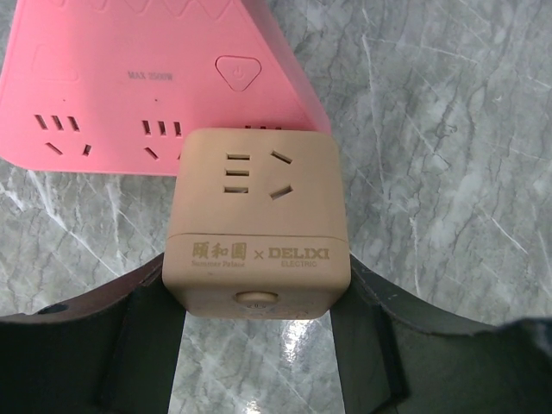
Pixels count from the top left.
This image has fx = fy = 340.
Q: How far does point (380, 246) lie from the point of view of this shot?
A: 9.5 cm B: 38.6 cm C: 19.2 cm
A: C
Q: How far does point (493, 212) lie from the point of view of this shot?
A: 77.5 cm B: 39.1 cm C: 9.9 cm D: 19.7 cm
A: D
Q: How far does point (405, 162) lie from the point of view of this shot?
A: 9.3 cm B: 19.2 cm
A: B
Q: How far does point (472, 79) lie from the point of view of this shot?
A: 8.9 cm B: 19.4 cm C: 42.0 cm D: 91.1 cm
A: B
